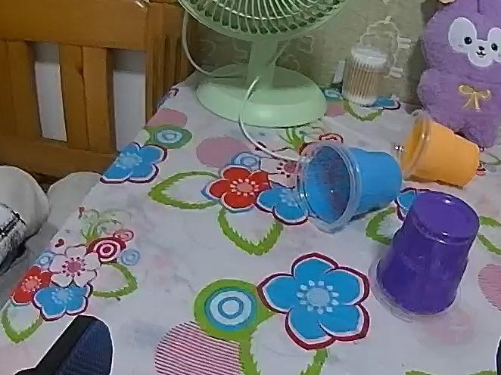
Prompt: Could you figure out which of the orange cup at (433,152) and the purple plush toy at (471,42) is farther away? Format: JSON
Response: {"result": "purple plush toy"}

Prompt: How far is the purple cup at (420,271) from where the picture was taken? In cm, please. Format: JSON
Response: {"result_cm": 32.4}

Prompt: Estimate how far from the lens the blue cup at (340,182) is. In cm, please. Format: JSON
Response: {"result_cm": 42.1}

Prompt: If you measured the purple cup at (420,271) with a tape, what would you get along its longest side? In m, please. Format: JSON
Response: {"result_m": 0.096}

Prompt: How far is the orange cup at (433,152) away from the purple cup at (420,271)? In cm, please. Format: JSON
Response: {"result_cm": 19.0}

